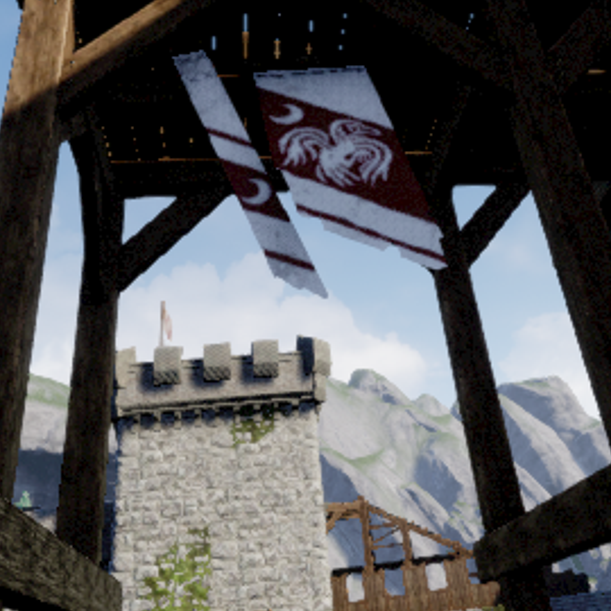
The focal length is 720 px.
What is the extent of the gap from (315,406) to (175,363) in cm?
776

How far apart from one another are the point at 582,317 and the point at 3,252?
370 centimetres

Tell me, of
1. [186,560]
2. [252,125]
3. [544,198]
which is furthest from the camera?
[186,560]

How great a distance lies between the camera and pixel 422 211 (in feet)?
17.6

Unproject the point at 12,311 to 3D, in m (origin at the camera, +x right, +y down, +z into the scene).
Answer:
(-1.71, -0.01, 4.45)

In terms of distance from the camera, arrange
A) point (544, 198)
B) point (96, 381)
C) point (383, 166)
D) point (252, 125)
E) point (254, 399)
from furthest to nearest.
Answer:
point (254, 399) → point (252, 125) → point (96, 381) → point (383, 166) → point (544, 198)

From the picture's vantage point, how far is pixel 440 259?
199 inches

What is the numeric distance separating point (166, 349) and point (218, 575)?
424 inches

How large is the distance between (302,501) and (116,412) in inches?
399

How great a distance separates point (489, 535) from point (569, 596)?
3319 cm

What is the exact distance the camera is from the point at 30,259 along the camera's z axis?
4.59 meters

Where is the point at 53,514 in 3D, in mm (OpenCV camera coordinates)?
(-12345, 9742, 39415)

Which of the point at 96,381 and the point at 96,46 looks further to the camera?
the point at 96,381

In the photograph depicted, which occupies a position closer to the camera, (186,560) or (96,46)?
(96,46)

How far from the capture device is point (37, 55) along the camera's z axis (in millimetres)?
5231

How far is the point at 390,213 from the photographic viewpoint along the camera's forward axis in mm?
5350

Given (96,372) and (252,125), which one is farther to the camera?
(252,125)

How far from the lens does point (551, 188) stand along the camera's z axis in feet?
16.6

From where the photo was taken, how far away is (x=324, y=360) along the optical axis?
132 ft

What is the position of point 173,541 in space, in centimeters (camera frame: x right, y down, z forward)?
(-601, 1038, 3687)

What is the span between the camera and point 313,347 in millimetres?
39871

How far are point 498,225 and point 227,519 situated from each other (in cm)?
3140

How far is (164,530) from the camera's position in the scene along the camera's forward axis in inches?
1458
